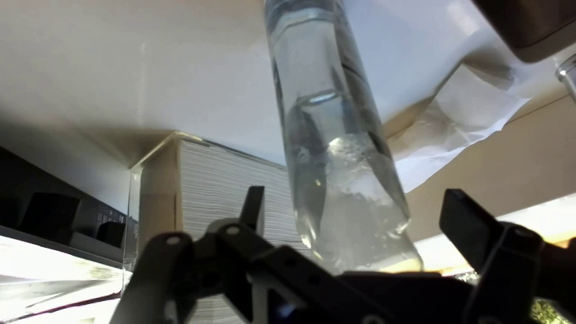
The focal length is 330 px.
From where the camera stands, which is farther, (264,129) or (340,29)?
(264,129)

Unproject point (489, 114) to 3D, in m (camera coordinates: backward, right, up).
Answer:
(-0.292, 0.176, 0.043)

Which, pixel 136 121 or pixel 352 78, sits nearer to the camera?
pixel 352 78

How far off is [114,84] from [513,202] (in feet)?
1.382

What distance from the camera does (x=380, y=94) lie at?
1.016ft

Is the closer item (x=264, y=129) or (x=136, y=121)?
(x=136, y=121)

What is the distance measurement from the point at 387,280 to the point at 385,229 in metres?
0.043

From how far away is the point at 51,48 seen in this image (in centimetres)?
21.0

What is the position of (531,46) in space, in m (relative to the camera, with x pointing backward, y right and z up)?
(-0.306, 0.223, 0.108)

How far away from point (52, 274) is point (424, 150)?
0.457 meters

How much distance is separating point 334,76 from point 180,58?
13.0cm

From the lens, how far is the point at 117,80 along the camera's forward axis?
24.3 cm

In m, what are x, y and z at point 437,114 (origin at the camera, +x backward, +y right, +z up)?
(-0.324, 0.144, 0.048)

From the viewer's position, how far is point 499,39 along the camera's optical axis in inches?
10.47

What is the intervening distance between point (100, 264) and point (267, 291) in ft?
0.970

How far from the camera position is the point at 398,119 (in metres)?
0.353

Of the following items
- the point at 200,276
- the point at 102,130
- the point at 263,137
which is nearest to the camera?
the point at 200,276

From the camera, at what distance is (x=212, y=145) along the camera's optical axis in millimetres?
339

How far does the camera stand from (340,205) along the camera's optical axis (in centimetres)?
13.8

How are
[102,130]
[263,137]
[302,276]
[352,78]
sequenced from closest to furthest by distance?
[302,276] → [352,78] → [102,130] → [263,137]

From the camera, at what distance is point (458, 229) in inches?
5.67

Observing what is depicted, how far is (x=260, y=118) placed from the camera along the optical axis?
31.5cm

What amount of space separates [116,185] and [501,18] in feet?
1.400
